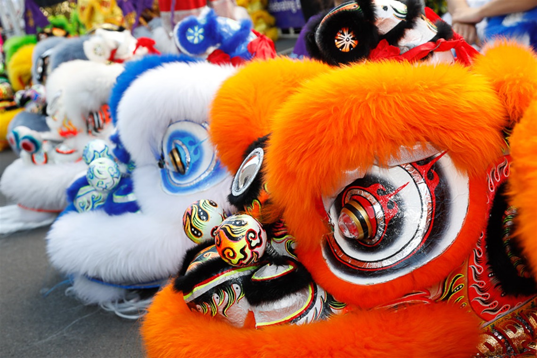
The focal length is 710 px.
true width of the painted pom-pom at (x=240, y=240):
6.9 centimeters.
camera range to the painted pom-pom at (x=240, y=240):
95.2 centimeters.
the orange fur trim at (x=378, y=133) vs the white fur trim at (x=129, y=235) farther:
The white fur trim.
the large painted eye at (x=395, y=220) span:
21.0 centimeters.
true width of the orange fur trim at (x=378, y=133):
30.5 centimeters.
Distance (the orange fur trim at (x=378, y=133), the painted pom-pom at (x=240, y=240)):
23.3 centimeters.
